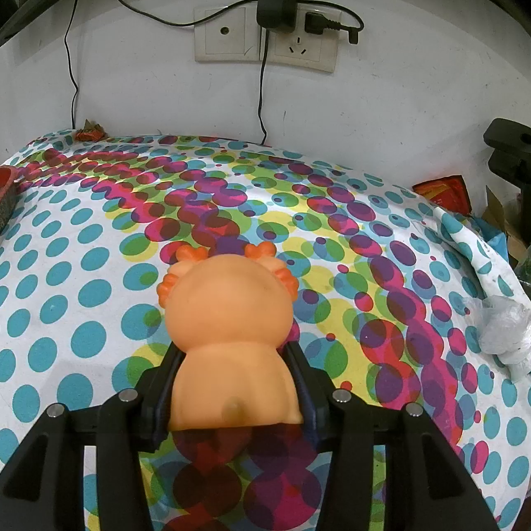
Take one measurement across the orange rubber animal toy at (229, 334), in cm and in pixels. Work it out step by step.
Real span ≈ 4.5 cm
Edge pixels: (171, 338), (289, 331)
Span in pixels = √((289 - 171)² + (338 - 331)²) = 118 px
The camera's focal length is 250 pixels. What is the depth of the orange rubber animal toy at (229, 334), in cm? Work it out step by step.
Depth = focal length × real span / span in pixels = 250 × 4.5 / 118 = 9.5 cm
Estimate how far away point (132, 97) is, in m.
0.297
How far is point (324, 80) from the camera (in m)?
0.207
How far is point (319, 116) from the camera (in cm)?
24.4
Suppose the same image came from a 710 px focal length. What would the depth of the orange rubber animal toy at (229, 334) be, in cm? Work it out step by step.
Depth = focal length × real span / span in pixels = 710 × 4.5 / 118 = 27.1 cm
